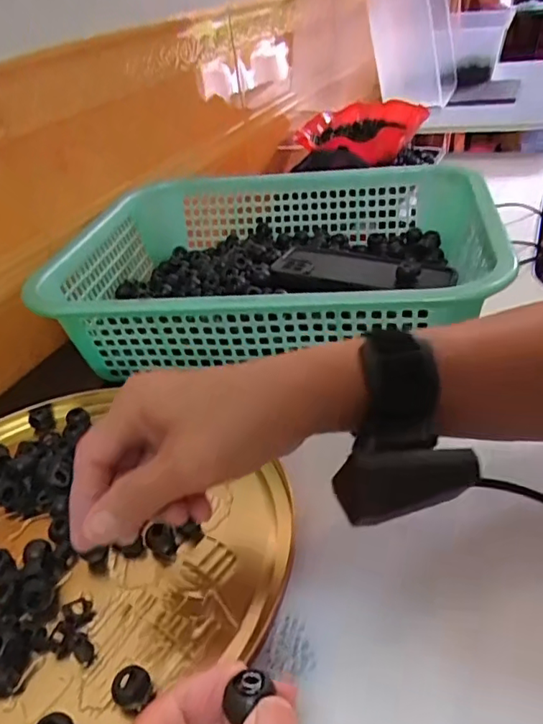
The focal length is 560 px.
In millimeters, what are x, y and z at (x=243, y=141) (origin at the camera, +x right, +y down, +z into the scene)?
(-52, -408, 1036)

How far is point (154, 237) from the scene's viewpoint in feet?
2.225

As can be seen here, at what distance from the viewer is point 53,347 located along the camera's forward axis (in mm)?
563

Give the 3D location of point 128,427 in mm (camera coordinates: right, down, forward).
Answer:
(-68, 31, 267)

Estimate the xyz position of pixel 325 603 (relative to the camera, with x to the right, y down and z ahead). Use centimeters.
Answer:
(2.9, 12.8, 29.8)

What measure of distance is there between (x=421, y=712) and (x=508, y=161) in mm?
1322

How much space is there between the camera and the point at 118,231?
578 mm

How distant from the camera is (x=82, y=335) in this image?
0.461 meters

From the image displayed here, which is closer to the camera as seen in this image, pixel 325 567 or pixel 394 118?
pixel 325 567

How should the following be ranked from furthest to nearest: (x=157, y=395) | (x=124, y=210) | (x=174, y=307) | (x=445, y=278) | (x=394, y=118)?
(x=394, y=118) > (x=124, y=210) > (x=445, y=278) > (x=174, y=307) > (x=157, y=395)

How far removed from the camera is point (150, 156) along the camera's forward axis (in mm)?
1179

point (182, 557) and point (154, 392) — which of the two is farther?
point (182, 557)

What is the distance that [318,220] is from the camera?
638 mm

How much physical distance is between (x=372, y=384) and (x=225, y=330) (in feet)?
0.610

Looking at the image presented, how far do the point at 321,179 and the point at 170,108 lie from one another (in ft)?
1.861

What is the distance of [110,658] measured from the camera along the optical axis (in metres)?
0.285

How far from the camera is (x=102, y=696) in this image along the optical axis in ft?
0.884

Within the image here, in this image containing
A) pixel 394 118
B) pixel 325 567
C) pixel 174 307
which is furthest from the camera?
pixel 394 118

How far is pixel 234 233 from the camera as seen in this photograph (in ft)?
2.165

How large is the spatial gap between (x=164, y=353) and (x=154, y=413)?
0.206 m

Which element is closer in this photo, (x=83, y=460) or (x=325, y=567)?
(x=83, y=460)

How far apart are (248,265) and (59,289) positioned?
173 mm

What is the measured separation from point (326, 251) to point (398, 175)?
4.81 inches
